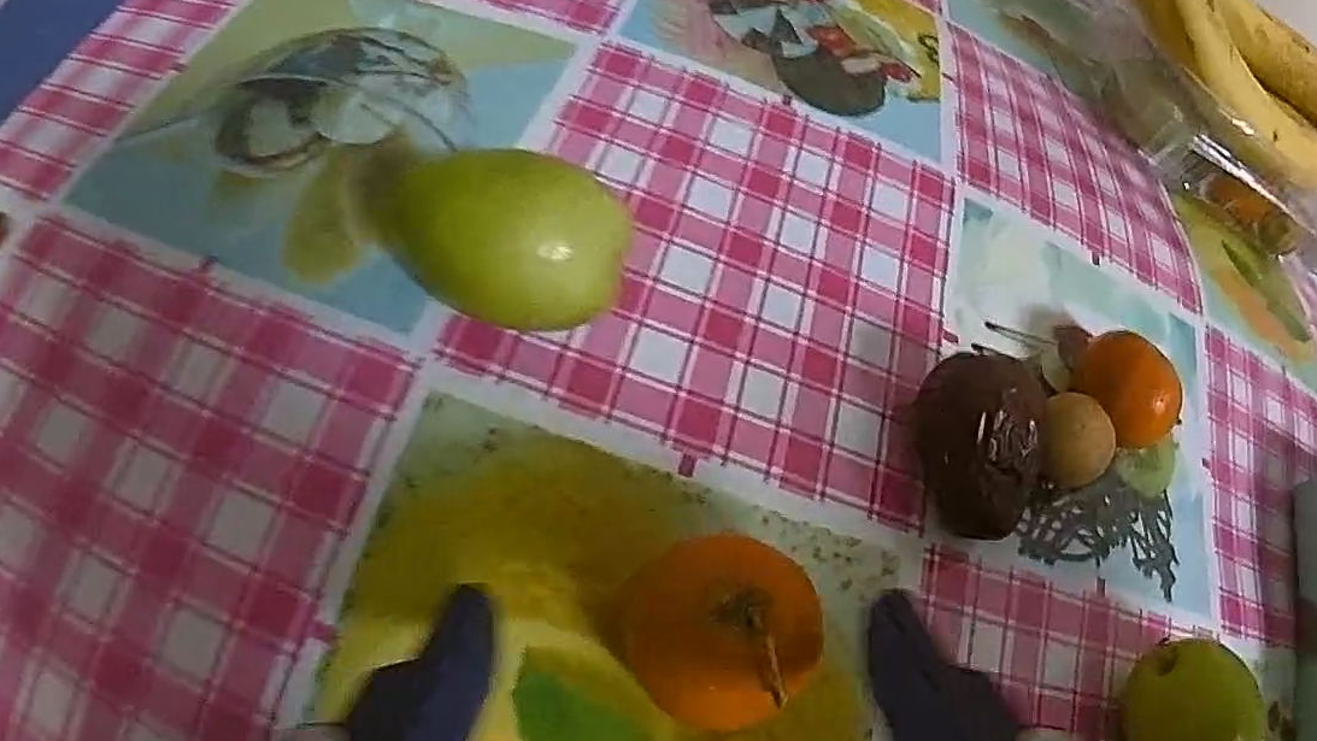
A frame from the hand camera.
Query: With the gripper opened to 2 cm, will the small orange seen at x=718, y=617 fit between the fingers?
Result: No
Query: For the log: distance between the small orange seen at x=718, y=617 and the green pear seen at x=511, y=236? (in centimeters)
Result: 7.8
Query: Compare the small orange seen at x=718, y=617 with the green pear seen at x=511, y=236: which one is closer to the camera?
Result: small orange
